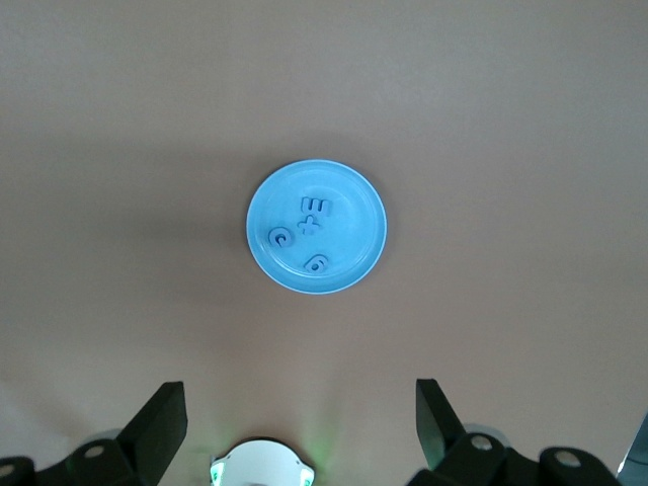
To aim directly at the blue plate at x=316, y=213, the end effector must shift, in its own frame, up.
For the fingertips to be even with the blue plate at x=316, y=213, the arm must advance 406 mm.
